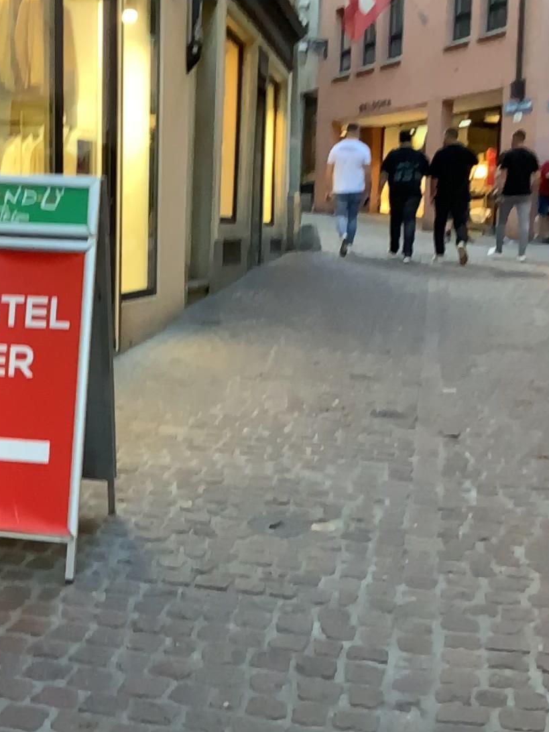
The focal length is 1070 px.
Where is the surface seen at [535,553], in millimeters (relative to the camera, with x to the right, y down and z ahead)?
(806, 578, 3401)

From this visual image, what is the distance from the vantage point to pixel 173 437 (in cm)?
450

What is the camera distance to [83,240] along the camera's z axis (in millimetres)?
3132

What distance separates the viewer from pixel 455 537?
139 inches

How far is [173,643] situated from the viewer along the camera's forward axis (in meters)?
2.69

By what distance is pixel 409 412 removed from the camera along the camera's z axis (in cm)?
506

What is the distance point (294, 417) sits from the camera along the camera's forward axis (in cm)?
489

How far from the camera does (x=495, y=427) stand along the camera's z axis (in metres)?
4.84

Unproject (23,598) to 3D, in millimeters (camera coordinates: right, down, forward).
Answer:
(-688, 637, 2905)

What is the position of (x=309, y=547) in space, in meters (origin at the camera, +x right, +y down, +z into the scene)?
(0.11, 0.57, 3.39)

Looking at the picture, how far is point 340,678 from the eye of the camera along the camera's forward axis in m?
2.56

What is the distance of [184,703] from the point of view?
2389 millimetres
